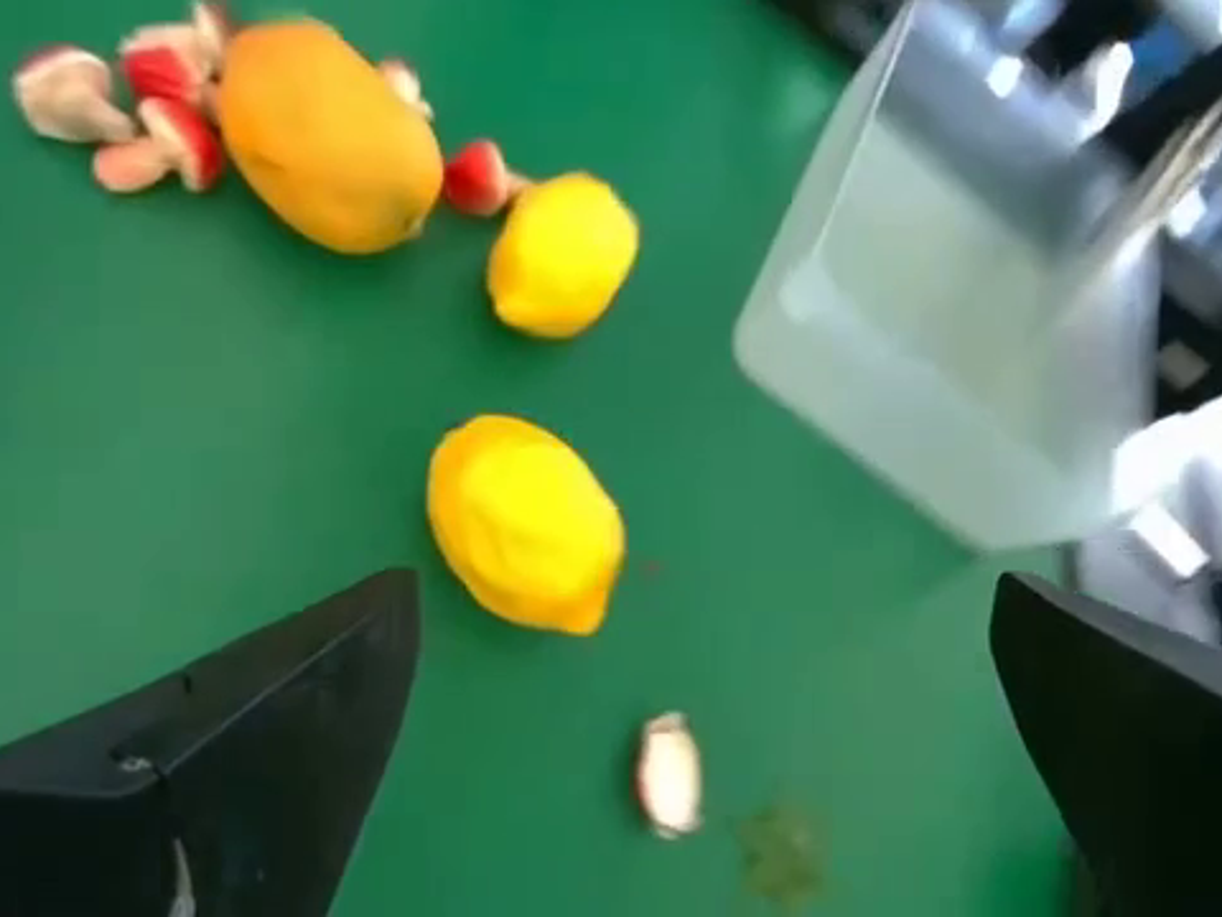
I'd like to know the width of the yellow oval fruit located at column 568, row 240. Answer: Roughly 4.3 centimetres.
